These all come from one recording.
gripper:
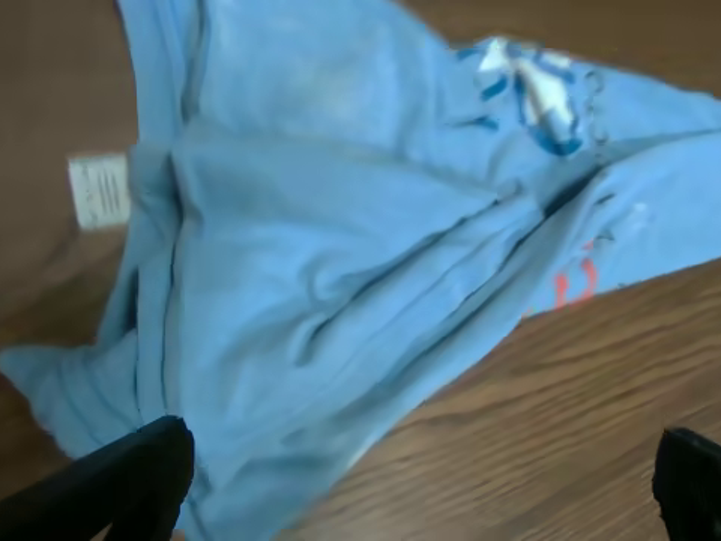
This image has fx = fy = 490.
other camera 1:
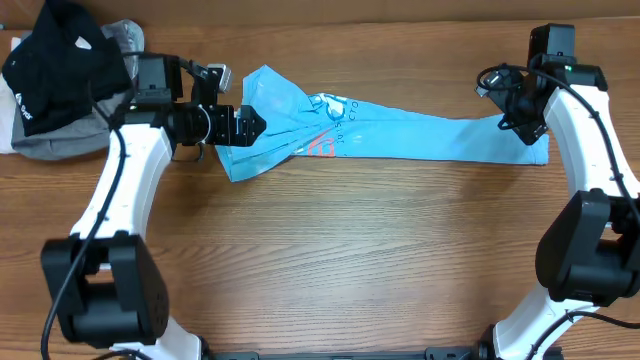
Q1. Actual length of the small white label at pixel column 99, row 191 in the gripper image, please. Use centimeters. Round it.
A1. The physical length of the small white label at pixel column 99, row 191 in the gripper image comes to roughly 3cm.

